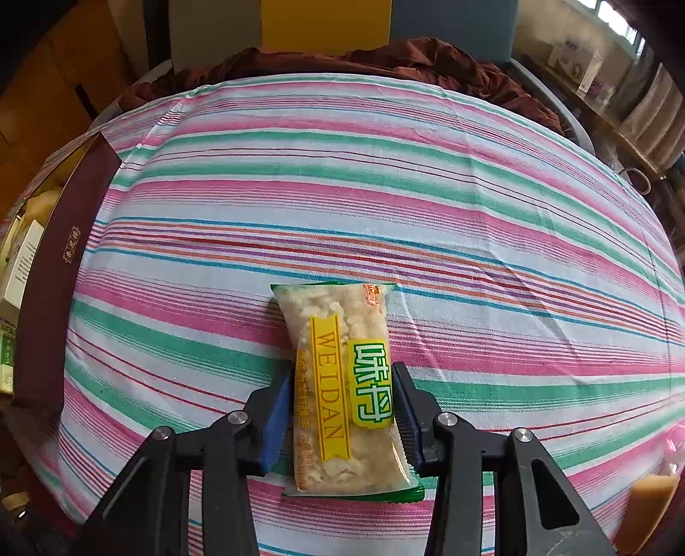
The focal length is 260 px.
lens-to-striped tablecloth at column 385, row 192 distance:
16.3 cm.
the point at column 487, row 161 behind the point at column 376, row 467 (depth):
9.3 cm.
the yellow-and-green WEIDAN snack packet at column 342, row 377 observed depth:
10.0 cm.
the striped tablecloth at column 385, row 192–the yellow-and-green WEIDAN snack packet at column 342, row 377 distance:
12.2 cm.
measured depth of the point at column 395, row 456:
9.0 cm.
